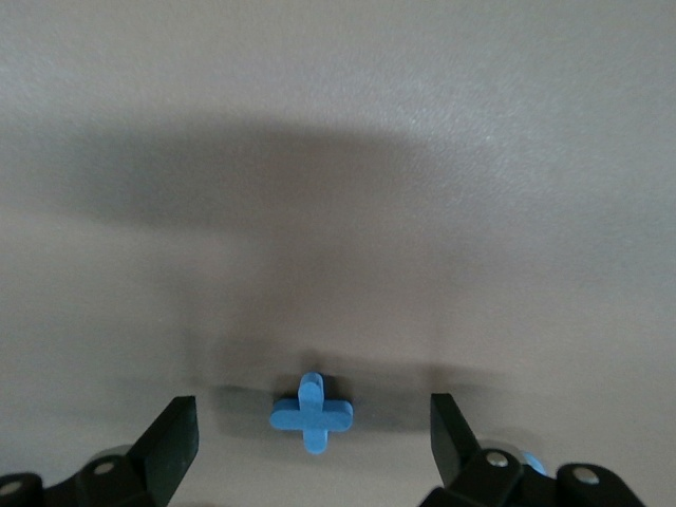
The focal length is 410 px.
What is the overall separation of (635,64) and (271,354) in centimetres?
14.8

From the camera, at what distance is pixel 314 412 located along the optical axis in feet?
0.48

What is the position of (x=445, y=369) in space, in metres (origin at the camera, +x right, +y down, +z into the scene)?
(0.038, 0.041, 0.147)

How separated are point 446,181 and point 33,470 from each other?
7.58 inches

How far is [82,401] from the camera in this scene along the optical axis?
0.501 ft

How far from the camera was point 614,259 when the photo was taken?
136 millimetres

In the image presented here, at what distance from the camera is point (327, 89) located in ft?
0.41

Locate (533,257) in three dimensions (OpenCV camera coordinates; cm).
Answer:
(6.5, 0.1, 13.6)

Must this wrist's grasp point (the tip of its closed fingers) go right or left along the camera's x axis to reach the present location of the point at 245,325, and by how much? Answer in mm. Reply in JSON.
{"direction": "left", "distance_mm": 23}

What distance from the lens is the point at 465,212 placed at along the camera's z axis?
13.4 centimetres

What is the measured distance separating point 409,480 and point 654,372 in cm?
9.8

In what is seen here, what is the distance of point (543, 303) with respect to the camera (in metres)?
0.14

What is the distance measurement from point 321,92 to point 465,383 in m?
0.11

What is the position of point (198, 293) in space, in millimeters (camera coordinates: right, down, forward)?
(-50, 13, 142)

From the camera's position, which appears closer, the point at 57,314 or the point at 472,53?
the point at 472,53

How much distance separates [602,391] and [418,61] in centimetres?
13.2

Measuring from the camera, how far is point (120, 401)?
153 mm

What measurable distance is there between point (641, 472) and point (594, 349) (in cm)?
5.7

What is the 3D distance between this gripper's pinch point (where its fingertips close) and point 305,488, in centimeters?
3.3

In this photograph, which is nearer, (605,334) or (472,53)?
(472,53)

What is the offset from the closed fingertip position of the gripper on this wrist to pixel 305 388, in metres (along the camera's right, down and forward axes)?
(-0.001, -0.013, -0.022)

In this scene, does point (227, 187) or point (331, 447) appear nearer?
point (227, 187)

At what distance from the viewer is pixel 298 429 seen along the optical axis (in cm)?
14.7

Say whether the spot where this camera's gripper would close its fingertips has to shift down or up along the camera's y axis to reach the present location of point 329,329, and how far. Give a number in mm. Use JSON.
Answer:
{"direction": "up", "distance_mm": 34}

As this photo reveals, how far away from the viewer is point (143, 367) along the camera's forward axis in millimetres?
149
